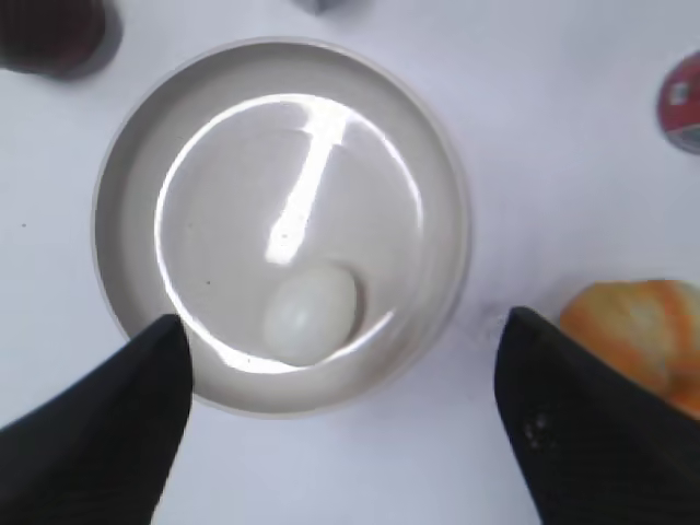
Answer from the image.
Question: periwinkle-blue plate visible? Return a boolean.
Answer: False

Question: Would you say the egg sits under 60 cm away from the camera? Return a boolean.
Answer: True

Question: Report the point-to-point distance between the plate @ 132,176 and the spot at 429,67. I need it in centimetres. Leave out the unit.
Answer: 18.7

